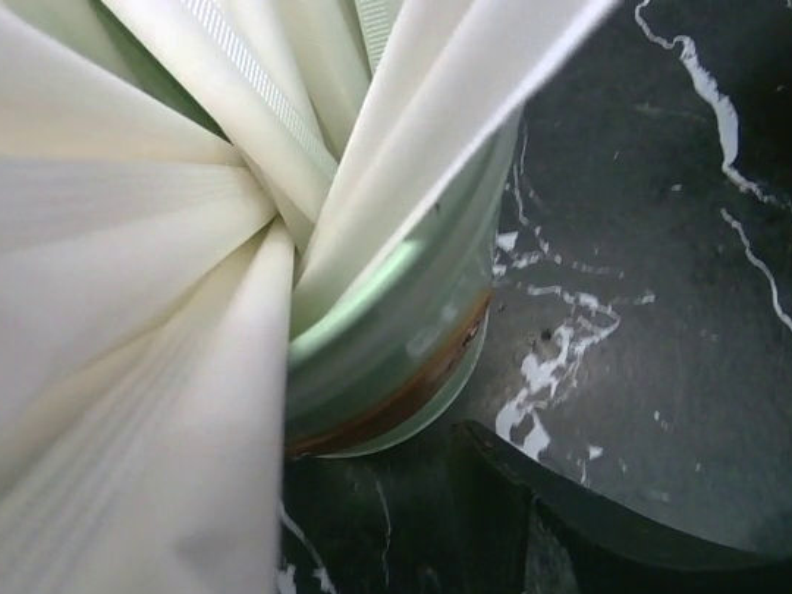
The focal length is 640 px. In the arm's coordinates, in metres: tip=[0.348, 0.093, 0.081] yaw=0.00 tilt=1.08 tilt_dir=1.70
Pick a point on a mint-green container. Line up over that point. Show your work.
Mint-green container: at (385, 358)
Spot straight below the gripper: (299, 433)
Offset right in the image ≈ 0.023 m
Offset up in the image ≈ 0.013 m
Image right, in the arm's axes = (cos(yaw), sin(yaw)) = (cos(0.00), sin(0.00)) = (1.000, 0.000)
Image up, in the arm's axes = (-sin(yaw), cos(yaw)) = (0.000, 1.000)
Move = offset right · image right + offset up · image up = 0.023 · (1.000, 0.000) + 0.013 · (0.000, 1.000) = (0.023, 0.013) m
Goal = tip + move = (0.348, 0.093) + (0.023, 0.013) = (0.371, 0.106) m
Length of the move = √(0.023² + 0.013²) = 0.026 m
Already lined up (within 0.02 m)? 0.026 ≥ 0.02, so no
